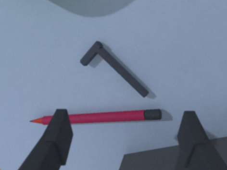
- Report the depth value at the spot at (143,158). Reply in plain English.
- Around 16.9 centimetres.
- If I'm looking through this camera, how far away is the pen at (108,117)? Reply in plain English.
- Its depth is about 16.5 centimetres.
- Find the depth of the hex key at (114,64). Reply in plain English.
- That's 14.5 centimetres.
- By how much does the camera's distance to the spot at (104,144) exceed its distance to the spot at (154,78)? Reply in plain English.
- About 4.3 centimetres.
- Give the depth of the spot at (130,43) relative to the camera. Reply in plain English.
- Roughly 14.1 centimetres.
